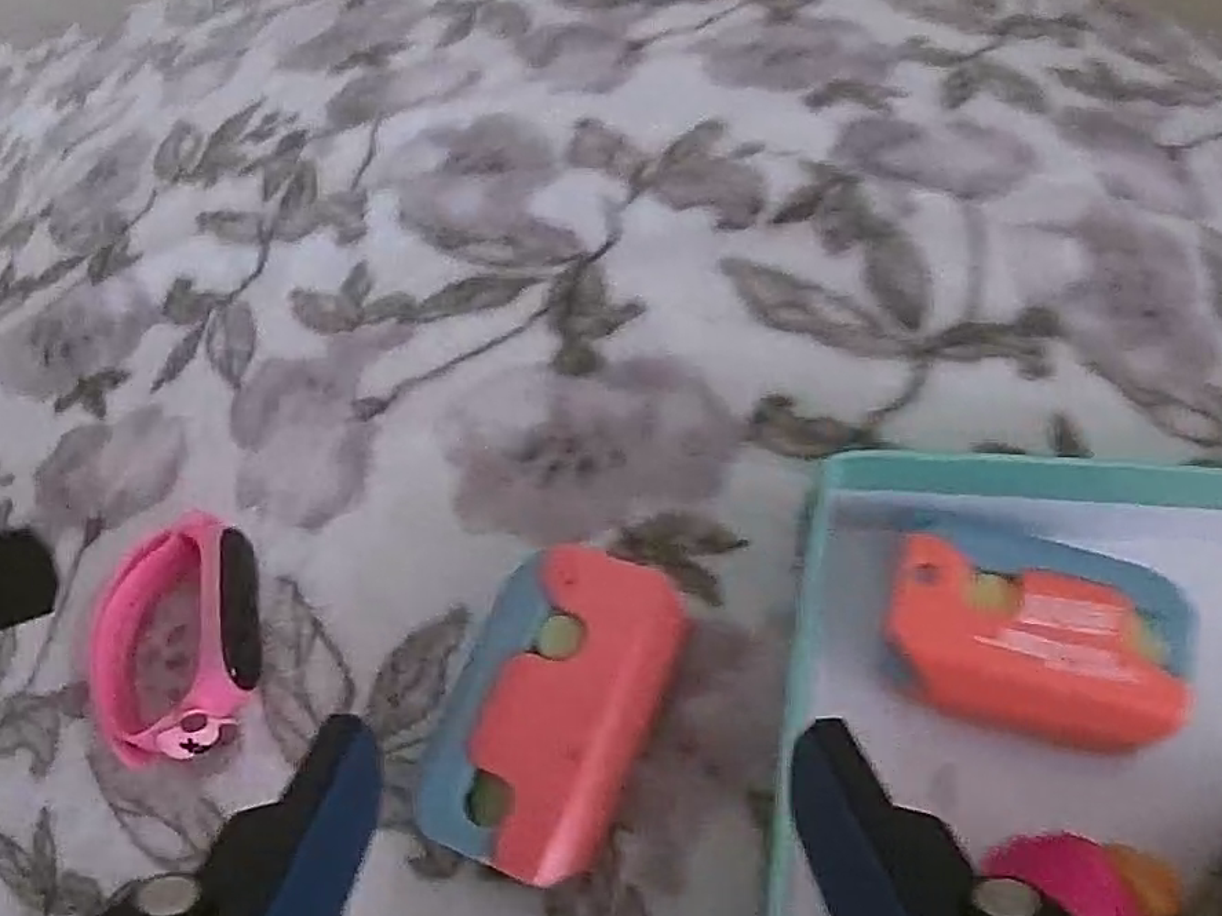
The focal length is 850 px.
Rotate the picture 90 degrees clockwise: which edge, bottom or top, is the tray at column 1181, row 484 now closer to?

bottom

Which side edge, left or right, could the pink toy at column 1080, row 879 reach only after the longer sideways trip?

left

